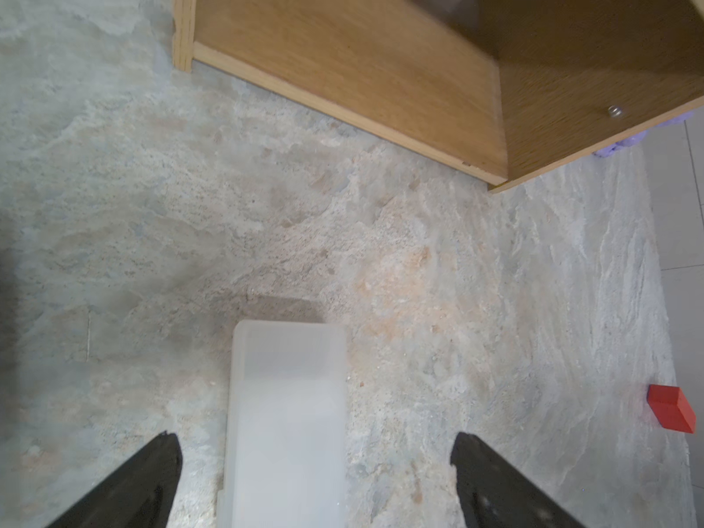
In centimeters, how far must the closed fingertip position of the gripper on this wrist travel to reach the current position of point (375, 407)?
13.1

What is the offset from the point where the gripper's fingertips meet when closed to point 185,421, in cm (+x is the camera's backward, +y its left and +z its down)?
(-5.6, 8.0, 2.7)

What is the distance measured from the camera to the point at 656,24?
0.240m

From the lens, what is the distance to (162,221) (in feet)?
0.523

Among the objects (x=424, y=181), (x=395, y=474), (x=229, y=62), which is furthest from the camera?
(x=424, y=181)

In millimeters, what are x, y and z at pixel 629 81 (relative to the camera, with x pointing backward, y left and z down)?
(-249, -203, -126)

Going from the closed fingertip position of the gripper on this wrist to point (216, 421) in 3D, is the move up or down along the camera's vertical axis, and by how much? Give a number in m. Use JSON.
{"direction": "down", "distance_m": 0.030}

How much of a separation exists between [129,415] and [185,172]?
0.424 ft

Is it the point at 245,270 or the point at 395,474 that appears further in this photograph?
the point at 395,474

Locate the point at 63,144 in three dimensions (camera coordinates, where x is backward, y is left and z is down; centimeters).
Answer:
(-14.0, 15.1, -5.9)

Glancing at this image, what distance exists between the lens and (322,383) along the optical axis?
191 mm

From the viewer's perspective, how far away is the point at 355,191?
237 millimetres

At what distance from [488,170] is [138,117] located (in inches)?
11.28

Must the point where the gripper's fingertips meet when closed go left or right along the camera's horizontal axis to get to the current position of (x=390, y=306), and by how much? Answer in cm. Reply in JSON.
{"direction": "right", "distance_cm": 3.9}

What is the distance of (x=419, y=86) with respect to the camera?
0.265 m

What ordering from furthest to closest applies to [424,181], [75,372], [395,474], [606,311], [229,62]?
[606,311]
[424,181]
[395,474]
[229,62]
[75,372]

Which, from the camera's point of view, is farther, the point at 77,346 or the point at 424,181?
the point at 424,181

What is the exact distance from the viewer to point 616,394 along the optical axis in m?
0.407

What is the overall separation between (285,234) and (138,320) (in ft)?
0.324

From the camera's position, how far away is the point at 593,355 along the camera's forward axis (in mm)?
393

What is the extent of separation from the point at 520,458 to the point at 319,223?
27.6 centimetres

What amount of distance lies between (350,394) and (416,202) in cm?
16.2

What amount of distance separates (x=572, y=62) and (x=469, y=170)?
112 millimetres

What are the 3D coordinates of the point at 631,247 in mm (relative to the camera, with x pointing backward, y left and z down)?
(-504, -421, -22)

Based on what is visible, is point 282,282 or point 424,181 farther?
point 424,181

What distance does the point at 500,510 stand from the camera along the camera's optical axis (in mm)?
72

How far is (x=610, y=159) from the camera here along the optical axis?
0.512 metres
